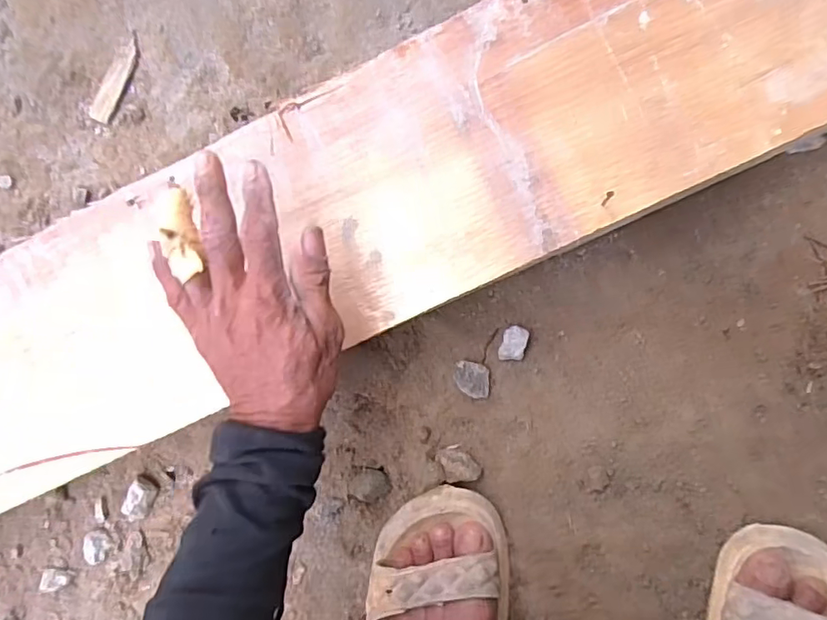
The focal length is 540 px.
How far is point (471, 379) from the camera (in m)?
0.443
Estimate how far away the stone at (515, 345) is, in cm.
45.5
